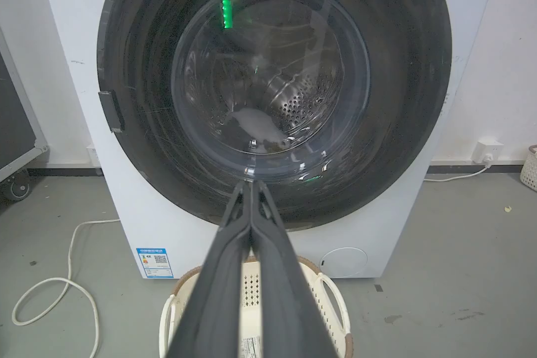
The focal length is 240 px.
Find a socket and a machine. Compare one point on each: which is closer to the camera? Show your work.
Socket: pixel (489, 147), depth ≈ 98.2 cm
Machine: pixel (288, 93), depth ≈ 41.4 cm
Depths: 41.4 < 98.2
Answer: machine
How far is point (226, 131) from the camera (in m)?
0.442
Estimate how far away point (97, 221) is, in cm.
84.4
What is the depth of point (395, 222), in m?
0.508
